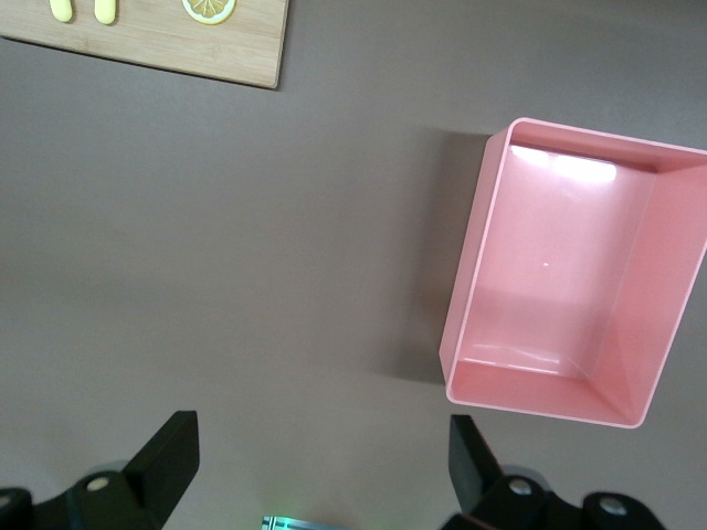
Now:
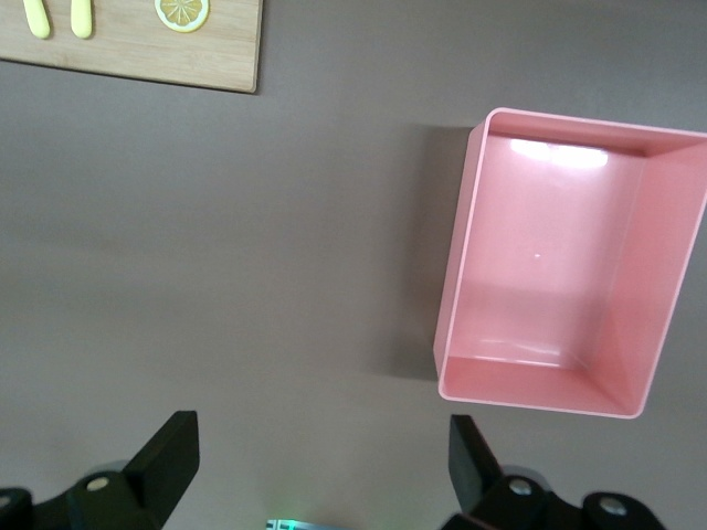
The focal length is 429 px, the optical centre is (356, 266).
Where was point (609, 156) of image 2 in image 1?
[620, 170]
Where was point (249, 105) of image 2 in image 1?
[269, 101]
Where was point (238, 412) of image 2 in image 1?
[240, 408]
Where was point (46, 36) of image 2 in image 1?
[68, 20]
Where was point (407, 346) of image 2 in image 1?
[413, 348]
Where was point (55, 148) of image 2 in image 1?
[70, 133]
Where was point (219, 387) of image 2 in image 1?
[222, 382]
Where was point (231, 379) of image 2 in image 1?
[235, 374]
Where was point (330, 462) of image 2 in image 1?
[330, 461]
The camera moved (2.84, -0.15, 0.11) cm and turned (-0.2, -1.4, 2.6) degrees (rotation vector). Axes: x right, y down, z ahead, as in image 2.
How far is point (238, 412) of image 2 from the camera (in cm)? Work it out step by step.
In image 1: (240, 408)
Lens distortion: small
With the camera's turn undone = (240, 408) rotated by (0.2, 1.4, -2.6) degrees = (258, 410)
Disparity in x = 258 - 238 = 20 px
Pixels from centre = 258 - 356 = -98 px
Depth = (focal length × move right - pixels from centre × move ahead) / disparity = (429 × 2.84 - (-98) × 0.11) / 20 = (1218.36 - (-10.78)) / 20 = 1229.14 / 20 = 61.5 cm
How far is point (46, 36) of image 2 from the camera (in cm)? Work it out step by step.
In image 1: (68, 20)
Lens distortion: small
With the camera's turn undone = (68, 20) rotated by (0.2, 1.4, -2.6) degrees = (72, 35)
Disparity in x = 72 - 46 = 26 px
Pixels from centre = 72 - 356 = -284 px
Depth = (focal length × move right - pixels from centre × move ahead) / disparity = (429 × 2.84 - (-284) × 0.11) / 26 = (1218.36 - (-31.24)) / 26 = 1249.6 / 26 = 48.1 cm
